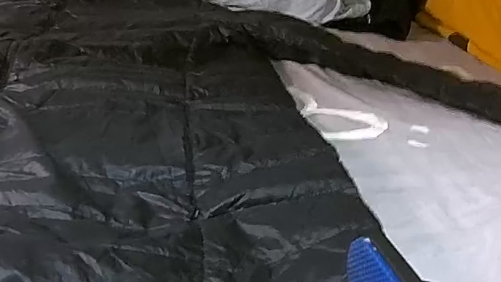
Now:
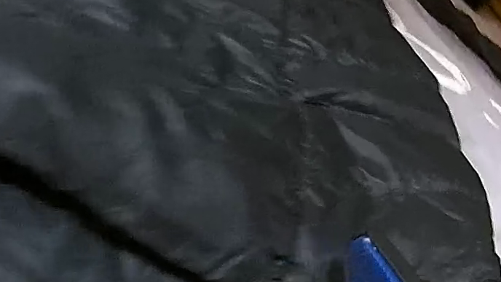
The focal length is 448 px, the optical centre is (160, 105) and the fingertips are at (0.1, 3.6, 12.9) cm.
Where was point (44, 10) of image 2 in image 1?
[8, 226]
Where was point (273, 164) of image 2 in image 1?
[174, 271]
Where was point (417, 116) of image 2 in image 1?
[311, 186]
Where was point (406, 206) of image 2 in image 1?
[301, 259]
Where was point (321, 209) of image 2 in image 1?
out of view
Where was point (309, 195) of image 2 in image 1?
[211, 280]
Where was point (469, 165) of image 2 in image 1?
[362, 204]
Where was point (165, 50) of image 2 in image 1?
[96, 222]
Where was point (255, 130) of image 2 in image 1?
[157, 253]
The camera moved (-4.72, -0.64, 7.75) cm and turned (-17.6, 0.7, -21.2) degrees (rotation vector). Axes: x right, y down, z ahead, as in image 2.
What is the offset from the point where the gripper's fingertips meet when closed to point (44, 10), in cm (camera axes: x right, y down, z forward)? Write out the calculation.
Same point in image 1: (8, 226)
Lens distortion: too large to triangulate
Estimated depth ≈ 14.2 cm
Right of the camera ≈ -3.9 cm
Down from the camera ≈ -3.1 cm
From the fingertips = (right, down, depth) - fingertips = (-3.9, -3.1, 14.2) - (0.1, 3.6, 12.9) = (-4.0, -6.7, 1.3) cm
Between the fingers? no
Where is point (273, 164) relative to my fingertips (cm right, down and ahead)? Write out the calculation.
Same point in image 1: (174, 271)
Lens distortion: small
Without the rotation = (174, 271) rotated by (17.6, -0.7, 21.2) degrees = (135, 123)
Disparity in x = 135 - 273 = -138 px
Pixels from centre = 135 - 160 = -25 px
Depth = (focal length * move right - pixels from centre * move ahead) / disparity = (448 * (-4.72) - (-25) * 7.75) / (-138) = (-2114.56 - (-193.75)) / (-138) = -1920.81 / (-138) = 13.9 cm
Right of the camera = (x - centre x) * depth / focal length = (273 - 160) * 13.9 / 448 = 3.5 cm
Down from the camera = (y - centre y) * depth / focal length = (164 - 105) * 13.9 / 448 = 1.8 cm
From the fingertips = (right, down, depth) - fingertips = (3.5, 1.8, 13.9) - (0.1, 3.6, 12.9) = (3.4, -1.8, 1.0) cm
Between the fingers? maybe
